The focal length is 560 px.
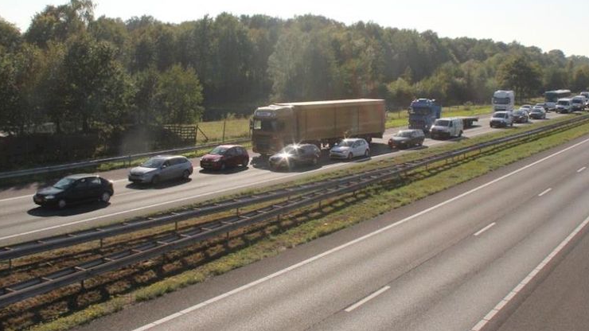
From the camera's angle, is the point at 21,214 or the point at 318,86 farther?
the point at 318,86

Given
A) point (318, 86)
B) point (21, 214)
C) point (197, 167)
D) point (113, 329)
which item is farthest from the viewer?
point (318, 86)

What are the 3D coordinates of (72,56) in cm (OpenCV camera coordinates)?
(-1563, -768, 3985)

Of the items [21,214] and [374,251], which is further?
[21,214]

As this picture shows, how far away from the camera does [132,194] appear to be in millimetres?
28616

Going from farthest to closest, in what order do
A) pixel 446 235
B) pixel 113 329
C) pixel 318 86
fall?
pixel 318 86 → pixel 446 235 → pixel 113 329

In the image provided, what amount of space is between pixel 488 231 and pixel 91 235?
13.6 metres

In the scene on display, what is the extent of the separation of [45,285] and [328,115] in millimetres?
30863

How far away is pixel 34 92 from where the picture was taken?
38.7 metres

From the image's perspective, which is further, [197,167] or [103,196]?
[197,167]

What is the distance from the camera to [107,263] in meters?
14.6

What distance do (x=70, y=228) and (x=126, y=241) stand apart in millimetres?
4513

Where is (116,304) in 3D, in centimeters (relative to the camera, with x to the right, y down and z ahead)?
(-415, 323, 1348)

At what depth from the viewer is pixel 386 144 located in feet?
161

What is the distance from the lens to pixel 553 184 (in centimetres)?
3014

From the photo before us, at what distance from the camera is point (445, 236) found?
65.5 feet

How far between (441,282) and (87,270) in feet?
30.2

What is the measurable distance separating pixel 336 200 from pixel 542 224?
28.3 ft

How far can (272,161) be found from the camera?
35.3 meters

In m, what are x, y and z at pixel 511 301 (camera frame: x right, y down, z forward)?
(5.40, 3.37, 14.12)

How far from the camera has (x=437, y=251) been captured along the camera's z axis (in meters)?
18.2

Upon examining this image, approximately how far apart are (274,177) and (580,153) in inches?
992

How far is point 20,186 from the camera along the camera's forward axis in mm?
30540
